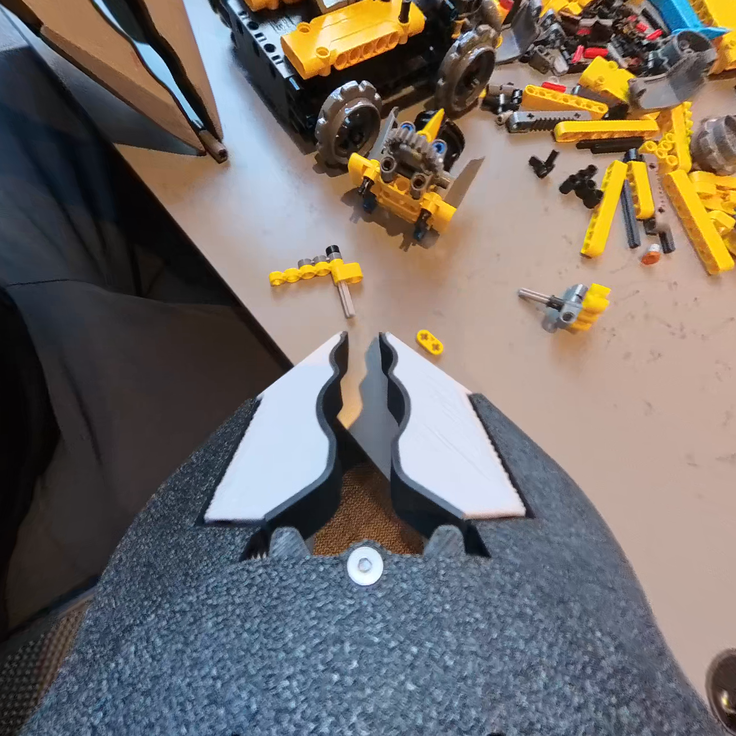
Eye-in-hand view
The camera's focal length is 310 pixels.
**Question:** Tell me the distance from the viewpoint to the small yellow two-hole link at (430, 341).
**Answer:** The z-distance from the camera to the small yellow two-hole link at (430, 341) is 16.0 centimetres.

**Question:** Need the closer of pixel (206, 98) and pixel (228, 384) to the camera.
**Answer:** Of pixel (206, 98) and pixel (228, 384), the shallower in depth is pixel (206, 98).

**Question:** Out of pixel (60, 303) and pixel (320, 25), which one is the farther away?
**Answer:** Comparing pixel (60, 303) with pixel (320, 25), the object at greater depth is pixel (60, 303).

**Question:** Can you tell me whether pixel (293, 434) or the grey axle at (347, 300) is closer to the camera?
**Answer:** Comparing pixel (293, 434) and the grey axle at (347, 300), the smaller distance from the camera belongs to pixel (293, 434).

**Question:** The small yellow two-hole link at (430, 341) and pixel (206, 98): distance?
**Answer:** From the small yellow two-hole link at (430, 341) to pixel (206, 98) it is 17.0 centimetres.

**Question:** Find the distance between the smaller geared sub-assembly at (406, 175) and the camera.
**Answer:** The scene depth at the smaller geared sub-assembly at (406, 175) is 14.4 centimetres.

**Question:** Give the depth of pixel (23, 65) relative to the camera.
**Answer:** From the look of it, pixel (23, 65) is 31.7 centimetres from the camera.

